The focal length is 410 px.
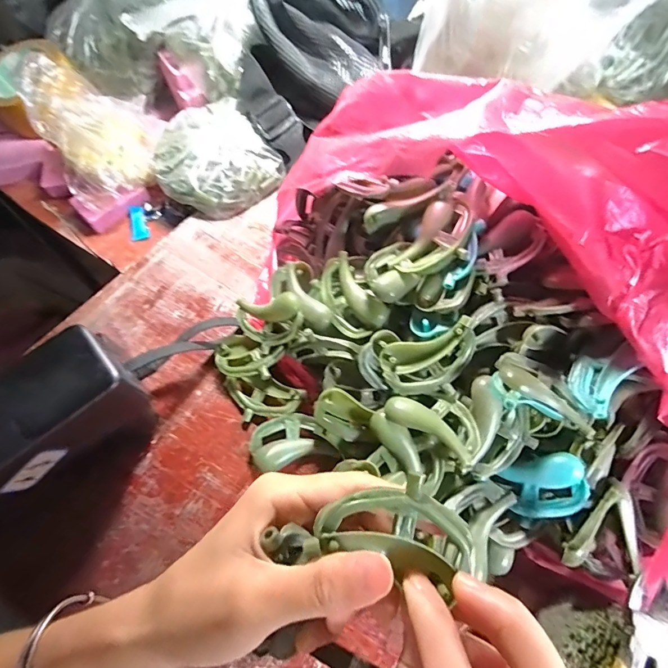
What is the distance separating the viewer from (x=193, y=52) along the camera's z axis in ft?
1.358

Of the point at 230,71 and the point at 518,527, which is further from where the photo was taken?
the point at 230,71

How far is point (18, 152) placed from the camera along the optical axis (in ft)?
1.480

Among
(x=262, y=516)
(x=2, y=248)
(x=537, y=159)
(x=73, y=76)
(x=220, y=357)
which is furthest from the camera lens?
(x=2, y=248)

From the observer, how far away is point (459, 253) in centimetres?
27.4

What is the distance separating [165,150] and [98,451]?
288mm

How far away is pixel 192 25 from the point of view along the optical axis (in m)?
0.416

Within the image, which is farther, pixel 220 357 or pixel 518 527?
pixel 220 357

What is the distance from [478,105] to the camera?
25.5cm

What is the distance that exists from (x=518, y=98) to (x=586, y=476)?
0.240m

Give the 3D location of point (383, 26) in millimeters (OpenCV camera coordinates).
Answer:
(51, -312, 412)

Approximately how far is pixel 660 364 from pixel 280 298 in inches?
9.50

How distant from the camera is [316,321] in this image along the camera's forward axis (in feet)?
1.011

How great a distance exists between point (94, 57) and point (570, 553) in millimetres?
646

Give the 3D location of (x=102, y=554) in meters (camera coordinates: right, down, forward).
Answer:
(-0.161, 0.153, 0.282)

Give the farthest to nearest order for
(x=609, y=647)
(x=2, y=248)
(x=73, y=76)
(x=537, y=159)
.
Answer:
1. (x=2, y=248)
2. (x=73, y=76)
3. (x=537, y=159)
4. (x=609, y=647)

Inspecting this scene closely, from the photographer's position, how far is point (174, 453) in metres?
0.311

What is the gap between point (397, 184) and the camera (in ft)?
0.973

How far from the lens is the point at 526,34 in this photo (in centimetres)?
31.4

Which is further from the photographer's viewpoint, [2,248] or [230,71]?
[2,248]

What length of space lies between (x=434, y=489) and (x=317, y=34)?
1.374ft

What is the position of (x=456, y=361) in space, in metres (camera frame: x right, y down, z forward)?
(0.083, 0.019, 0.275)

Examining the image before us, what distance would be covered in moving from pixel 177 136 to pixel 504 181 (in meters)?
0.321
